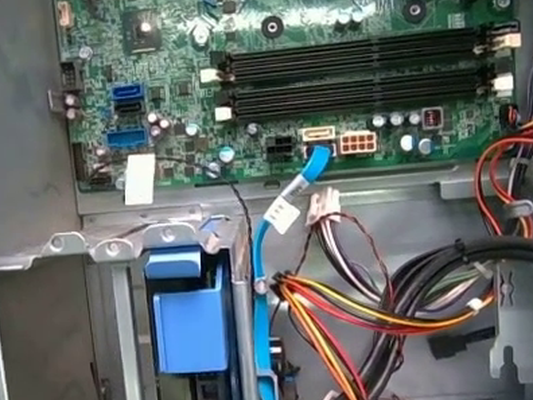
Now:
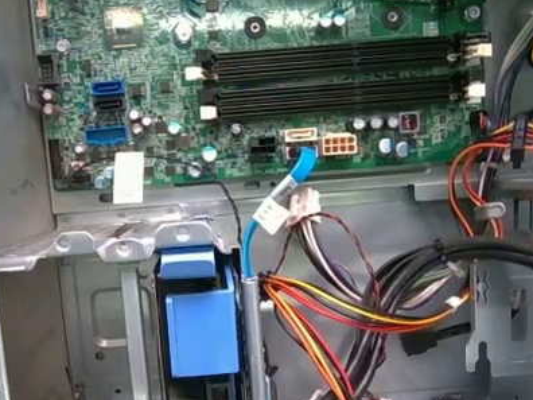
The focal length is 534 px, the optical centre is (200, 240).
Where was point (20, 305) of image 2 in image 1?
[40, 301]
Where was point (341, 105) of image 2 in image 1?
[360, 103]
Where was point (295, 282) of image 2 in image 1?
[308, 282]
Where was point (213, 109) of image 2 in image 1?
[228, 110]
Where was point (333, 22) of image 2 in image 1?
[351, 18]
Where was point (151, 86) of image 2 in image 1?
[170, 89]
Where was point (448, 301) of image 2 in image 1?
[470, 303]
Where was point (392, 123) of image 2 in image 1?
[413, 119]
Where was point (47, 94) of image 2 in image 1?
[70, 100]
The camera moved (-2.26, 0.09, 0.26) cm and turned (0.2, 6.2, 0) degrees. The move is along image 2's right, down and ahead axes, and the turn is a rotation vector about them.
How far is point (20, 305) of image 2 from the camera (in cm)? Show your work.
Match in image 1: (40, 301)
Lens distortion: small
With the camera's turn undone = (40, 301) rotated by (-0.2, -6.2, 0) degrees = (-25, 305)
Shift in x = -25 − 20 = -45 px
Pixels from centre = -25 − 200 = -225 px
Depth = (focal length × move right − pixels from centre × move ahead) ÷ shift = (534 × (-2.26) − (-225) × 0.26) ÷ (-45) = (-1206.84 − (-58.5)) ÷ (-45) = -1148.34 ÷ (-45) = 25.5 cm
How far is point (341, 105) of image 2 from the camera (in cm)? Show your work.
Match in image 1: (360, 103)
Lens distortion: small
With the camera's turn undone = (360, 103) rotated by (-0.2, -6.2, 0) degrees = (299, 108)
Shift in x = 299 − 341 = -42 px
Pixels from centre = 299 − 200 = 99 px
Depth = (focal length × move right − pixels from centre × move ahead) ÷ shift = (534 × (-2.26) − 99 × 0.26) ÷ (-42) = (-1206.84 − 25.74) ÷ (-42) = -1232.58 ÷ (-42) = 29.3 cm
